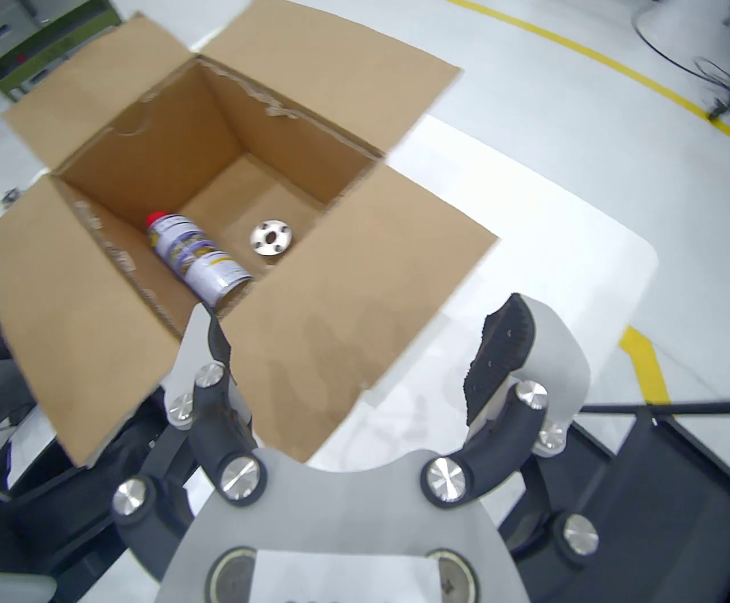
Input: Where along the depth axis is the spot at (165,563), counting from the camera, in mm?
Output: The spot at (165,563) sits about 51 mm away.
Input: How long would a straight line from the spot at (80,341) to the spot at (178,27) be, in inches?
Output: 105.1 in
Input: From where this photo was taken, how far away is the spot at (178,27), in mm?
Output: Roughly 1760 mm.
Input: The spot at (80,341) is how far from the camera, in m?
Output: That's 0.211 m.
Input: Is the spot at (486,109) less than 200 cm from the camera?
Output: yes
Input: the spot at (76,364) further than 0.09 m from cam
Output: yes
